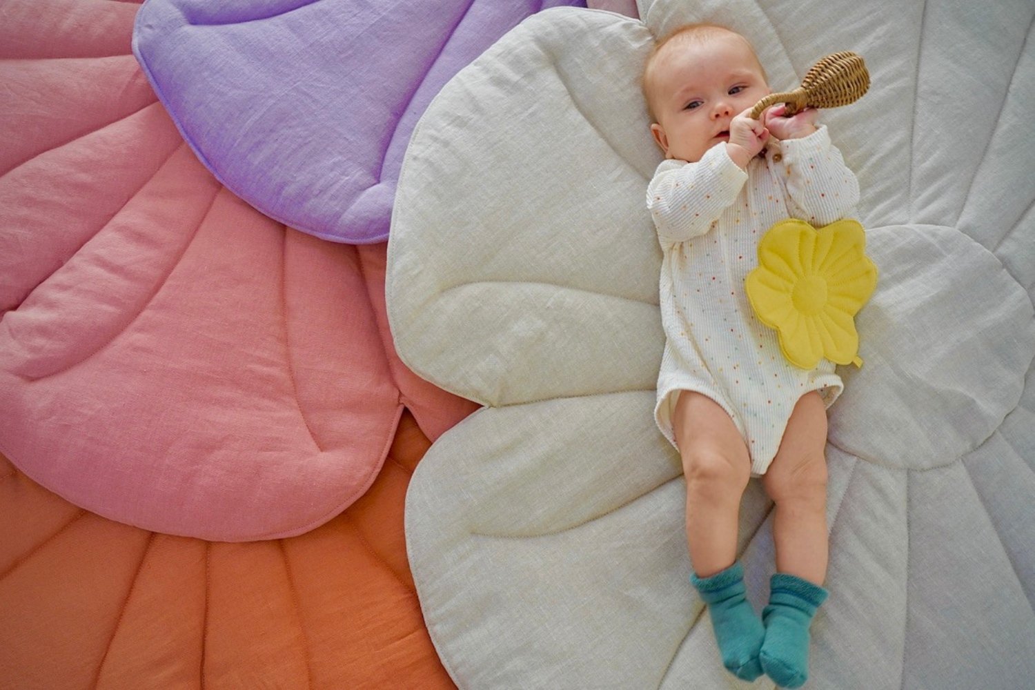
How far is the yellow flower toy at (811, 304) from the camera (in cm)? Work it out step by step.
Opposite edges: (804, 221), (804, 369)
Actual size ≈ 19.5 cm
Size in pixels = 369 - 221 = 148 px
Focal length ≈ 820 px
Depth = focal length · actual size / size in pixels = 820 · 19.5 / 148 = 108.0 cm
